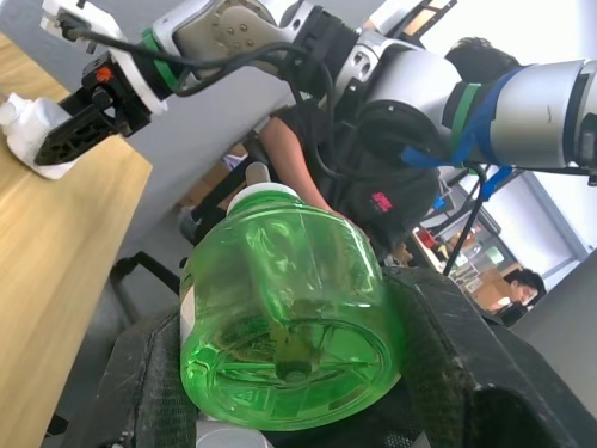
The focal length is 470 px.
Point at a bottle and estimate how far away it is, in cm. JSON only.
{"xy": [291, 330], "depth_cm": 8.0}
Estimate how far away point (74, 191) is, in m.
0.413
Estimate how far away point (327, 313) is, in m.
0.079
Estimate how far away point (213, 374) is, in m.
0.086
